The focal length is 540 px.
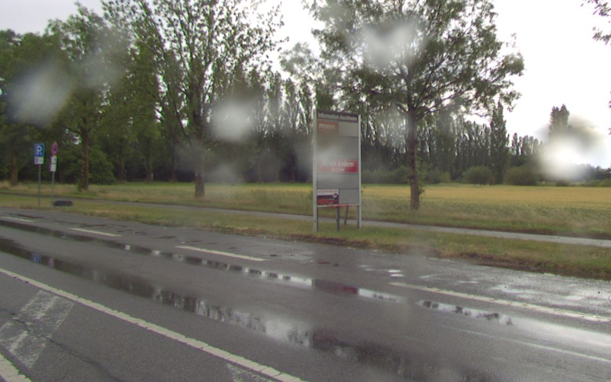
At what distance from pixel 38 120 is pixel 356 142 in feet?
123

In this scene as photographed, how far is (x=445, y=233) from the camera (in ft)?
52.1

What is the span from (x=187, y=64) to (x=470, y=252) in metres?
25.7

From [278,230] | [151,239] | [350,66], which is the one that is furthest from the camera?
[350,66]

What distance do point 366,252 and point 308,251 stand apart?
167cm

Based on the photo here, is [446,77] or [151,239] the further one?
[446,77]

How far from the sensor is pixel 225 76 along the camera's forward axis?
101 feet

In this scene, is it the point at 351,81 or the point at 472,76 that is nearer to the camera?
the point at 472,76

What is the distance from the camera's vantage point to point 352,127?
15608 mm

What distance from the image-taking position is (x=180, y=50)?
33528 mm

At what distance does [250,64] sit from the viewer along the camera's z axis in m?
31.0

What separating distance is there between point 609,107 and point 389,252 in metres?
8.63

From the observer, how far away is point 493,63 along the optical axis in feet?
67.8

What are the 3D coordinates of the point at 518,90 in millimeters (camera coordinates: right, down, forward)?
(7566, -3435, 18305)

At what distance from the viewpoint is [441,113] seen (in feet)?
67.8

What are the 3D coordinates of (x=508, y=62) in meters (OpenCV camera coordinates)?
(8.23, -5.03, 20.92)

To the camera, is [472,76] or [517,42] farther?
[517,42]

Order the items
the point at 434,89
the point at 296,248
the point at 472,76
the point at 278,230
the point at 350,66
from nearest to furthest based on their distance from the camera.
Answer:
the point at 296,248, the point at 278,230, the point at 472,76, the point at 434,89, the point at 350,66

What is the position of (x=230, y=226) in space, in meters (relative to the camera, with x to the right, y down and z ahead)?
(-2.32, 1.08, 17.78)

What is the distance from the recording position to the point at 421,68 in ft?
66.4

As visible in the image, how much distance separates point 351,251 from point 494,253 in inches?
120

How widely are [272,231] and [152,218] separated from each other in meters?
7.33

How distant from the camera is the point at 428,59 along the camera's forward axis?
18243 millimetres
